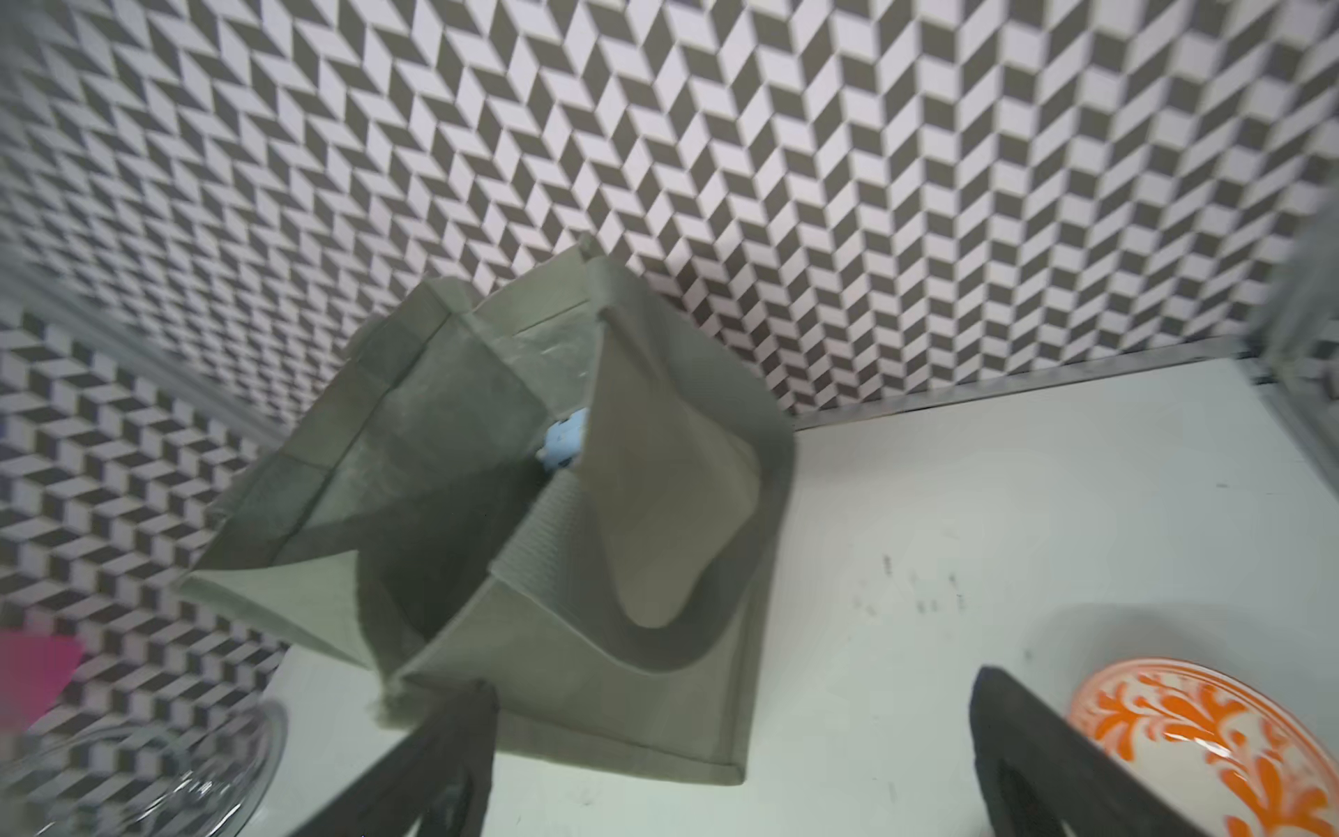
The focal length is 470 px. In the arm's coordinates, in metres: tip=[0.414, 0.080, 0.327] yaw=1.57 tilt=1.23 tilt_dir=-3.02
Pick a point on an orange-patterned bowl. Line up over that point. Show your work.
Orange-patterned bowl: at (1196, 732)
Going straight down, the gripper lands at: (842, 831)
Offset right in the picture ≈ 0.212 m
Offset up in the picture ≈ 0.036 m
Picture right, in the arm's axes = (cos(yaw), sin(yaw)) = (cos(1.57), sin(1.57)) = (0.001, 1.000)
Picture up, in the arm's axes = (-sin(yaw), cos(yaw)) = (-1.000, 0.001)
Move = offset right · picture right + offset up · picture up = 0.212 · (0.001, 1.000) + 0.036 · (-1.000, 0.001) = (-0.036, 0.212) m
New position = tip + move = (0.414, 0.080) + (-0.036, 0.212) = (0.378, 0.292) m
Distance to move = √((-0.036)² + 0.212²) = 0.215 m
Already lined up (within 0.02 m)? 0.215 ≥ 0.02, so no
